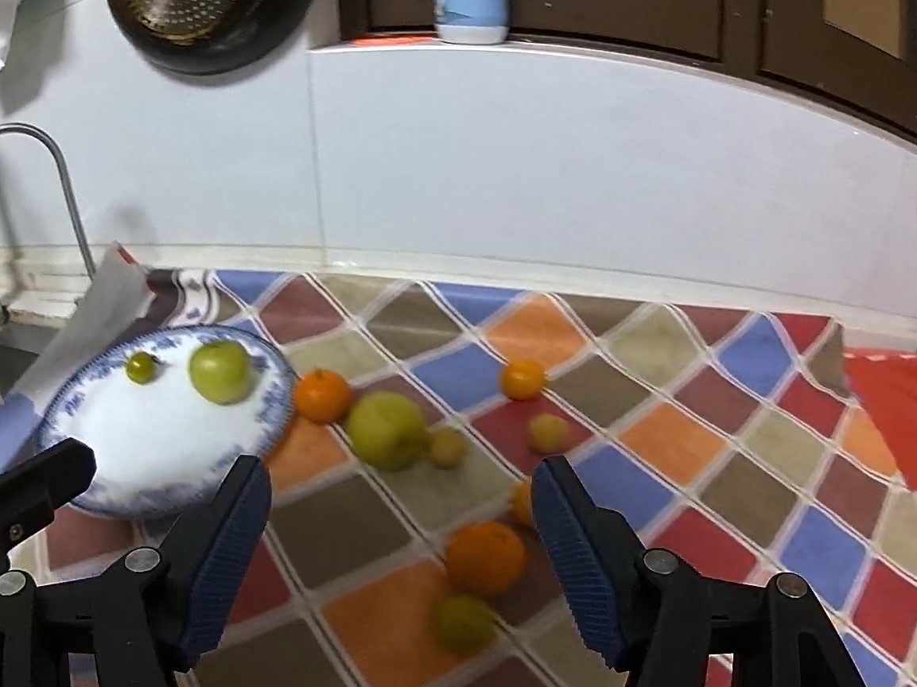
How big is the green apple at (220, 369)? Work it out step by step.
Real span ≈ 4.9 cm
Endpoints: (213, 343), (230, 405)
Apparent span = √((230 - 213)² + (405 - 343)²) = 64 px
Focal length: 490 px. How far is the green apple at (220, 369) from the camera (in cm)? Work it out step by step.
Distance from the camera = focal length · real span / apparent span = 490 · 4.9 / 64 = 37.5 cm
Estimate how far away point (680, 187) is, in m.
0.359
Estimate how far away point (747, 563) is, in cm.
22.3
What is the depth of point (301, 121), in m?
0.399
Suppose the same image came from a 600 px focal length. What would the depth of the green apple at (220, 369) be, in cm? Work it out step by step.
Distance from the camera = focal length · real span / apparent span = 600 · 4.9 / 64 = 45.9 cm
